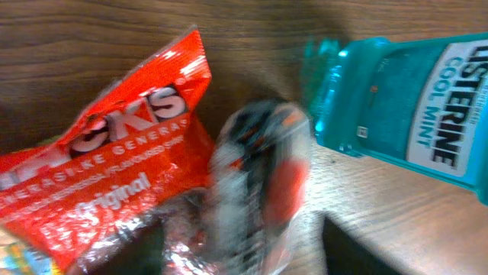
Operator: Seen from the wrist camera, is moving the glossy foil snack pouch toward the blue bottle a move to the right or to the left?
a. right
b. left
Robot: a
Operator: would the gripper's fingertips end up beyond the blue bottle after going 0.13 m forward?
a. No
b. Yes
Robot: b
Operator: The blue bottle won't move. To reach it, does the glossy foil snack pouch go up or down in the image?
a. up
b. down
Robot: a
